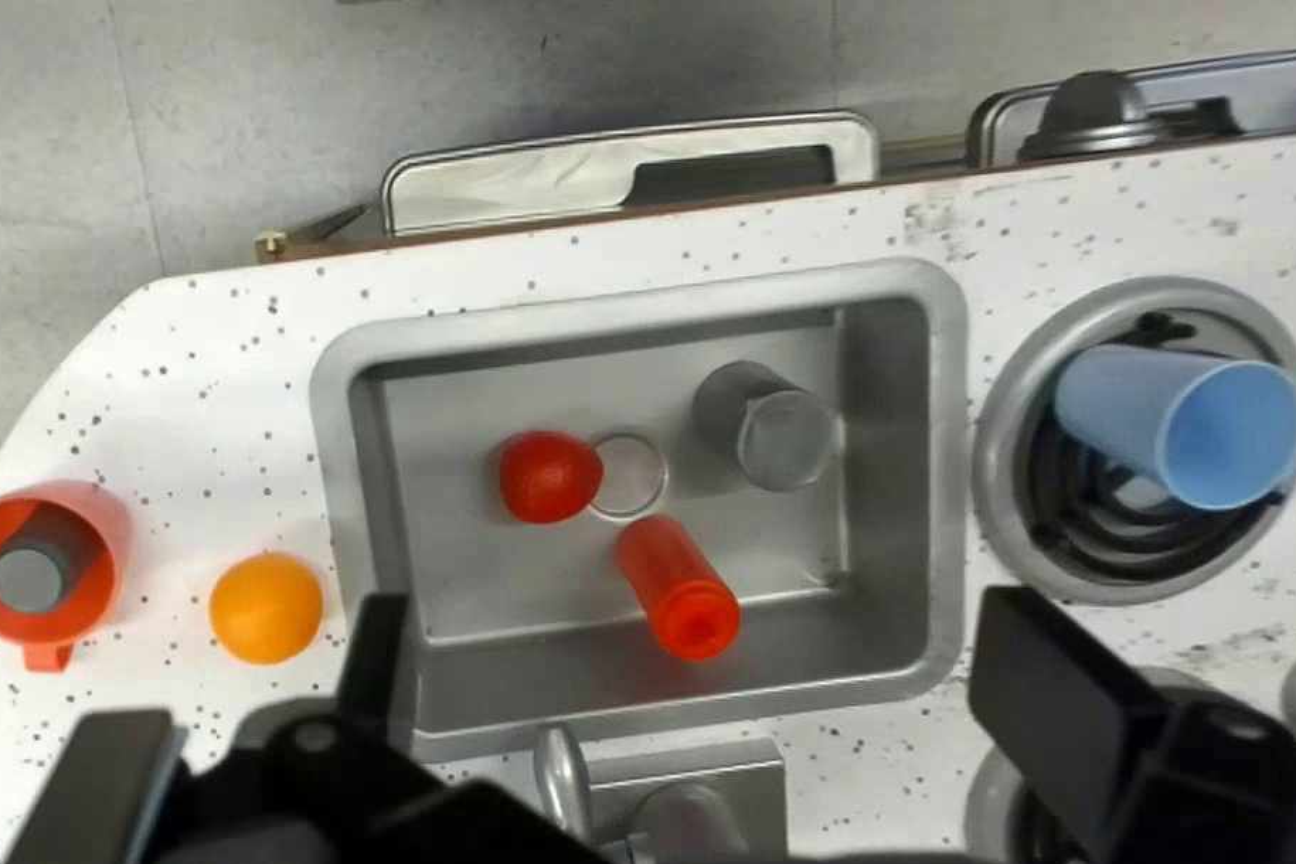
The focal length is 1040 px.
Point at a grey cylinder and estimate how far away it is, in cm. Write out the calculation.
Position in the image: (778, 434)
Edge pixels: (734, 461), (796, 387)
Span in pixels = √((796 - 734)² + (461 - 387)²) = 97 px
Actual span ≈ 3.7 cm
Depth = focal length · actual span / span in pixels = 1040 · 3.7 / 97 = 39.7 cm
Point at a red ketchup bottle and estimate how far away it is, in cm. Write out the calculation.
Position in the image: (664, 568)
Edge pixels: (642, 609), (713, 566)
Span in pixels = √((713 - 642)² + (609 - 566)²) = 83 px
Actual span ≈ 3.1 cm
Depth = focal length · actual span / span in pixels = 1040 · 3.1 / 83 = 38.8 cm
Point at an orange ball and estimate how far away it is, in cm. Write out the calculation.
Position in the image: (268, 609)
Edge pixels: (215, 635), (319, 583)
Span in pixels = √((319 - 215)² + (635 - 583)²) = 116 px
Actual span ≈ 4.2 cm
Depth = focal length · actual span / span in pixels = 1040 · 4.2 / 116 = 37.7 cm
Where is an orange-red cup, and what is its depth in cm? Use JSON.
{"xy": [106, 517], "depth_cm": 37.4}
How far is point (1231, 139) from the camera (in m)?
0.386
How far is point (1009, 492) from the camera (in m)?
0.393
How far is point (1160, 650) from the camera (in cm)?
42.8
